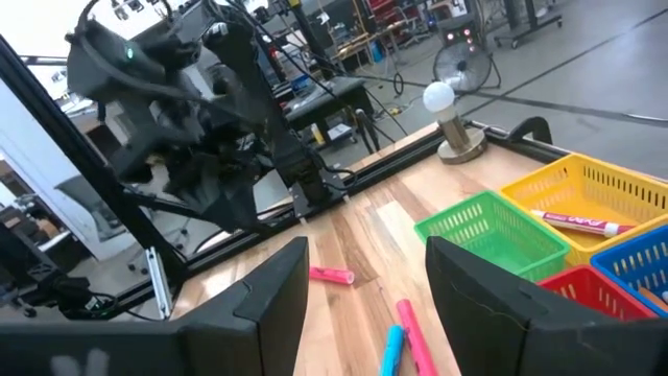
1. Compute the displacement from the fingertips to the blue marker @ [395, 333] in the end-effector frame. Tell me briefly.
Roughly 5.5 cm right, 22.3 cm down and 19.6 cm forward.
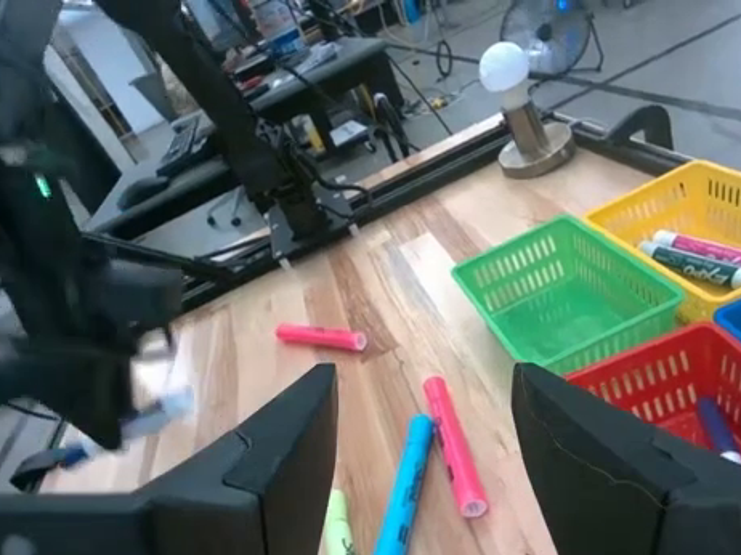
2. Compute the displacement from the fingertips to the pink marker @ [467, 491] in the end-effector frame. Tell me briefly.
Roughly 4.6 cm right, 17.2 cm down and 16.0 cm forward.
